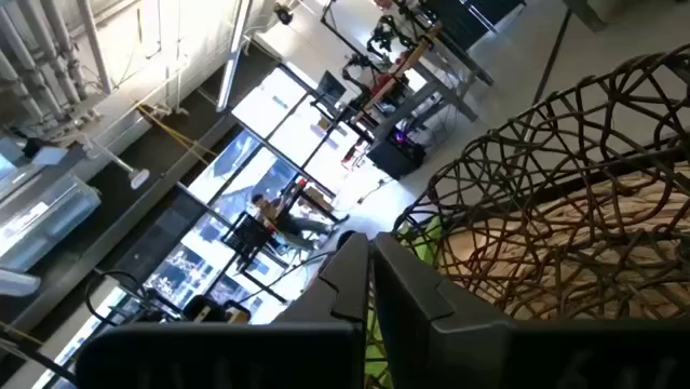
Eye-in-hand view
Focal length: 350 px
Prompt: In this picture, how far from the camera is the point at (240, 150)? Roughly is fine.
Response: 458 centimeters.

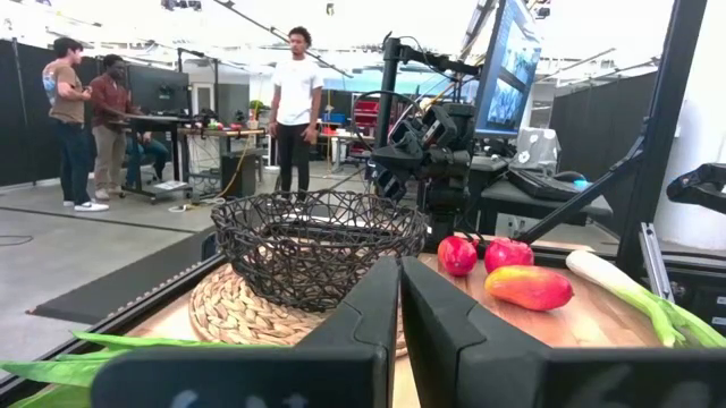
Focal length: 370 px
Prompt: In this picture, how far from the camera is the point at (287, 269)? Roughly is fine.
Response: 41 centimeters.

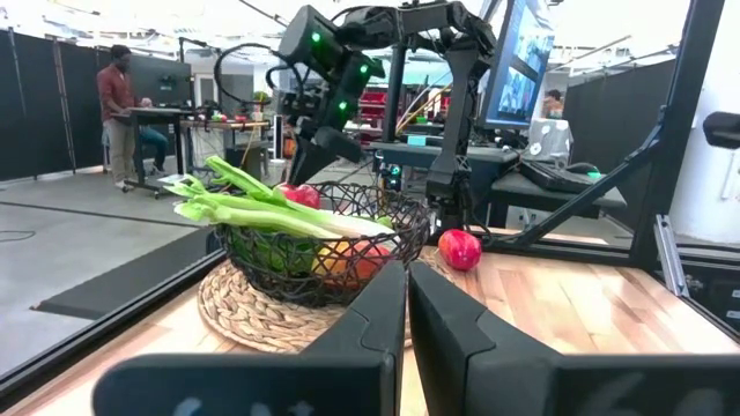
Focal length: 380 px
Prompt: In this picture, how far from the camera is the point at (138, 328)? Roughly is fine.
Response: 41 centimeters.

